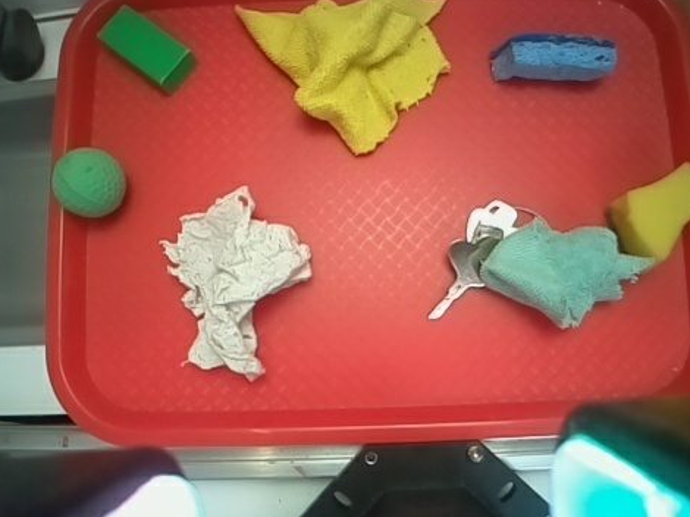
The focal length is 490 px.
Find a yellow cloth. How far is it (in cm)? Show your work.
Pixel: (356, 53)
Endpoints: (341, 5), (369, 151)
Apparent size = √((369 - 341)² + (151 - 5)²) = 149 px
Actual size ≈ 8.8 cm
Depth = focal length · actual size / apparent size = 490 · 8.8 / 149 = 28.9 cm
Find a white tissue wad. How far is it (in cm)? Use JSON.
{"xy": [231, 276], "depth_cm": 26.9}
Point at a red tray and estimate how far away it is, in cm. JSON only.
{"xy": [379, 395], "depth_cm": 29.3}
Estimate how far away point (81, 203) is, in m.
0.275
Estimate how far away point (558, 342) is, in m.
0.296
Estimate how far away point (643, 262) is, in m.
0.286
